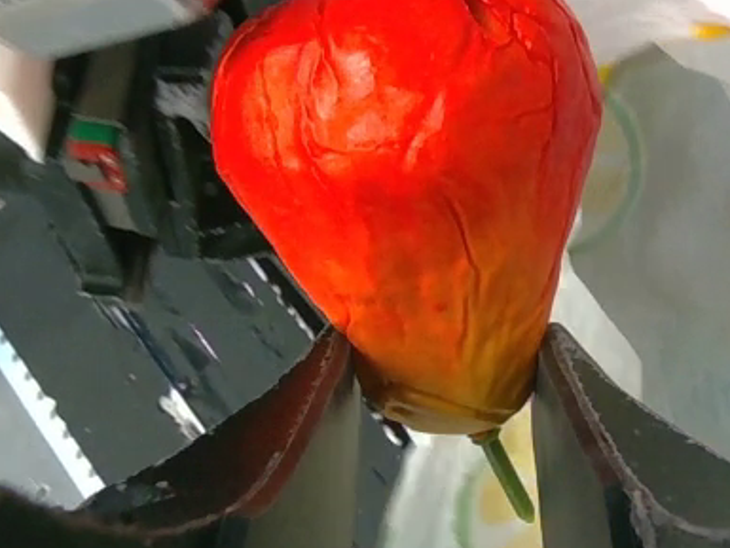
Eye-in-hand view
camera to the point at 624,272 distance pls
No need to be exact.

Approximately 272 mm

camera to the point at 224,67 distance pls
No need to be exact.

Approximately 114 mm

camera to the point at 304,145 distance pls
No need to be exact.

Approximately 105 mm

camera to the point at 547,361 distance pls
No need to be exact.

Approximately 124 mm

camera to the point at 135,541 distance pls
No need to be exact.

Approximately 46 mm

